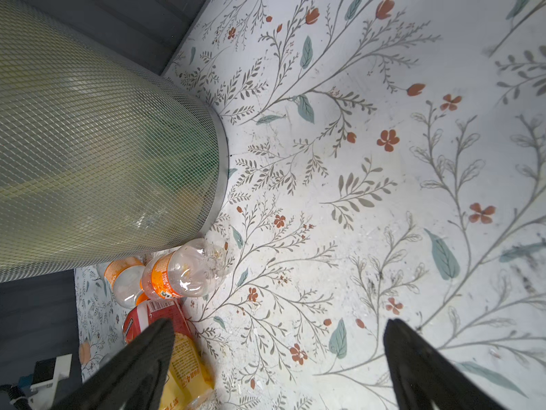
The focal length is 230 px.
(1) between the point at (385, 53) and the point at (318, 90) which is further from camera
Solution: The point at (318, 90).
(2) distance from camera to the point at (33, 342) (m)? No need to be exact.
Solution: About 0.65m.
(3) how far between the point at (357, 340) and the point at (318, 90)
(in m) No need to be exact.
Solution: About 0.22m.
(4) Work out whether the point at (33, 128) or the point at (357, 340) is the more distant one.
Solution: The point at (357, 340).
